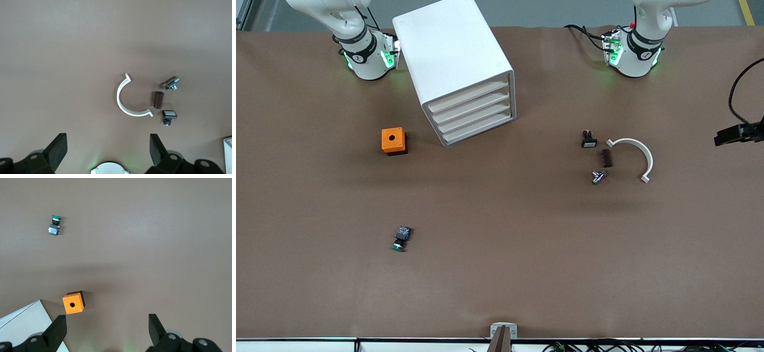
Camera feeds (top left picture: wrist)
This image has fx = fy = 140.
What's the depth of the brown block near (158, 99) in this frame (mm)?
520 mm.

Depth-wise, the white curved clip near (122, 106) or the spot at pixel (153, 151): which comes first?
The spot at pixel (153, 151).

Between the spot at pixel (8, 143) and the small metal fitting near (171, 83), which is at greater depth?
The spot at pixel (8, 143).

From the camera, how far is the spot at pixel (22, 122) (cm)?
58.7 cm.

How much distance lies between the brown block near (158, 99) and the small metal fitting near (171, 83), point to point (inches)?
2.9 in.

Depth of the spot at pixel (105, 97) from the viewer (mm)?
543 mm.

